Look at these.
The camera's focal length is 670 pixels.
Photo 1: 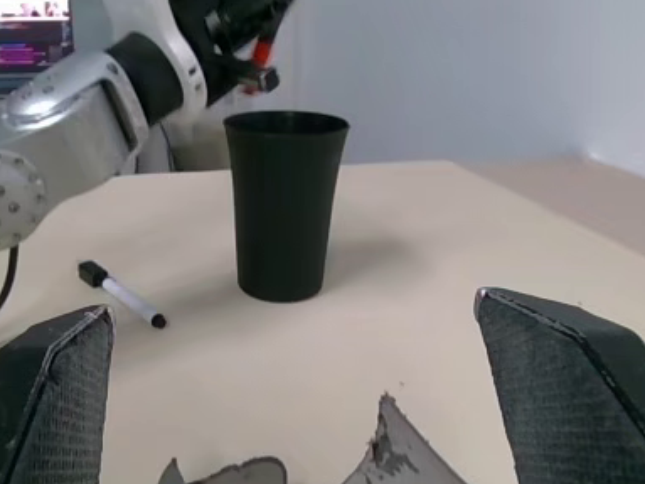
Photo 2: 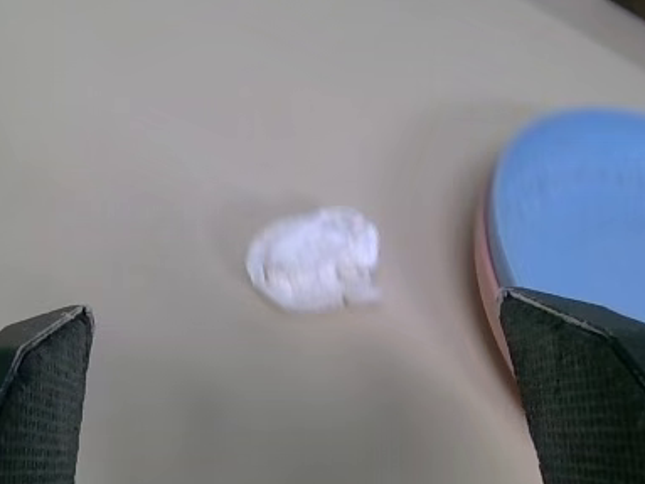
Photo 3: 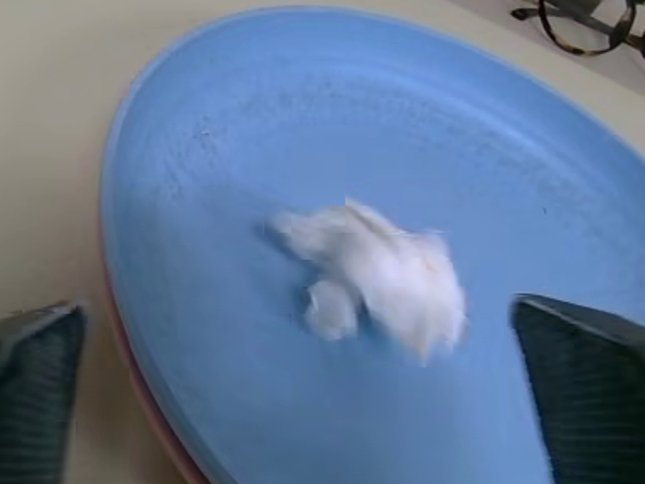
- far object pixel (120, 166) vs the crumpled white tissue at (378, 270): the crumpled white tissue at (378, 270)
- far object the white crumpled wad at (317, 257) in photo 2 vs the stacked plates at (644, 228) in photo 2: the stacked plates
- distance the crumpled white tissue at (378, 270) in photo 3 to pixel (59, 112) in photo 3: 10.3cm
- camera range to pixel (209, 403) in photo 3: 13.7cm
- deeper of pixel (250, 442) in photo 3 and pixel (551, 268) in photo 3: pixel (551, 268) in photo 3
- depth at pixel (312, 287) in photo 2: 20.9cm
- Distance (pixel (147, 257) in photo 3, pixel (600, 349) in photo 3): 10.1cm
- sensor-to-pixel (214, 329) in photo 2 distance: 19.6cm
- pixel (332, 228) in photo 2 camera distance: 21.5cm
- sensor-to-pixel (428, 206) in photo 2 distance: 26.9cm
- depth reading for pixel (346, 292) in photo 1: 46.6cm
